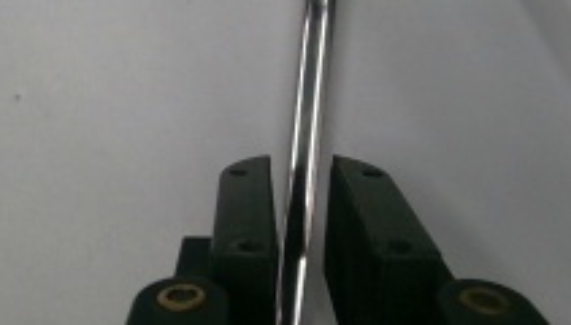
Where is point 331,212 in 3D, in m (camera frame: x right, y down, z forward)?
(0.007, 0.008, 0.097)

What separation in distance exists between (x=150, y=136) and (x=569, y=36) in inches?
3.65

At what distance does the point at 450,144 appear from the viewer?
0.422ft

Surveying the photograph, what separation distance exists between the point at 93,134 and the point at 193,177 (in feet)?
0.078

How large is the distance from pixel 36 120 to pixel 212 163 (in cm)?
3.9

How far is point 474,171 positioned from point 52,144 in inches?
3.57

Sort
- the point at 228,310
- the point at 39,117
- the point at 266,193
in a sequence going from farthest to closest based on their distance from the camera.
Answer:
the point at 39,117 → the point at 266,193 → the point at 228,310

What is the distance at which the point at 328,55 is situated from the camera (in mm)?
128

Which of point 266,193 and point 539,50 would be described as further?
point 539,50

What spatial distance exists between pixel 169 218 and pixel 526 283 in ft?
0.253

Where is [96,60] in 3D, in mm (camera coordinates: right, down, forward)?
(-41, -22, 125)

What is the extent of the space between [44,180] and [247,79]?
0.049 m

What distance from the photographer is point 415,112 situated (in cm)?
12.8

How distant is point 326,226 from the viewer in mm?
100

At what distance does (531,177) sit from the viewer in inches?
5.09

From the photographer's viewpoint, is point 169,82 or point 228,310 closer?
point 228,310

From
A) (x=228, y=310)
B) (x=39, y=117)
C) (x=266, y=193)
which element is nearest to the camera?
(x=228, y=310)

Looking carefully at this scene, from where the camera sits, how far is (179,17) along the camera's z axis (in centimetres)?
12.6

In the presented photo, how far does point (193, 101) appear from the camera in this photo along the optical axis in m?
0.126

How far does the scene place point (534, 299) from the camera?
0.422ft

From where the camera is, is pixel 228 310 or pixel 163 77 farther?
pixel 163 77

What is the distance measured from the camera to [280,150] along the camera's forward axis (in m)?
0.126

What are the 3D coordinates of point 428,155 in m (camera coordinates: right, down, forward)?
(0.030, -0.001, 0.128)
